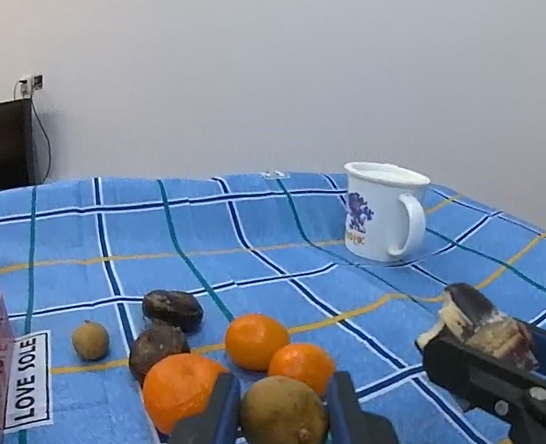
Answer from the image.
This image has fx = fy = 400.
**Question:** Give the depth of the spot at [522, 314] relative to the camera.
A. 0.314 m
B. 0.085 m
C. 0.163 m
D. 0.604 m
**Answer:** A

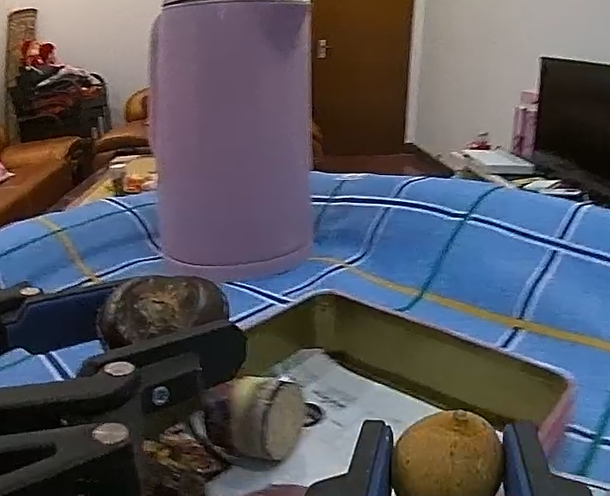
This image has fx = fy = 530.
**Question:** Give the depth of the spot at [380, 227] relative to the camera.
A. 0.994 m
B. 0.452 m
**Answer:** B

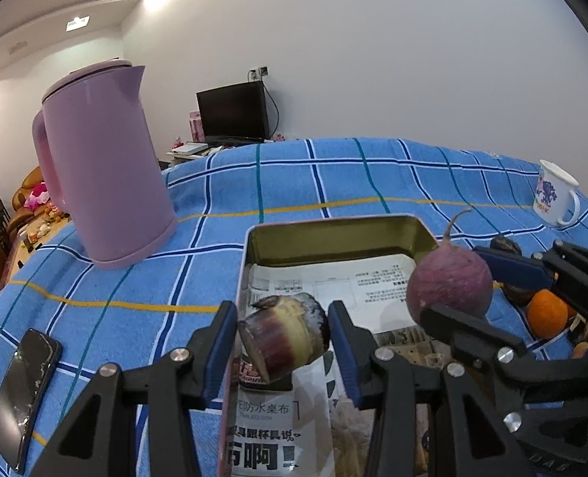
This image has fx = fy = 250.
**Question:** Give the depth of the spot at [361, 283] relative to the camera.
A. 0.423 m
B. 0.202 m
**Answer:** B

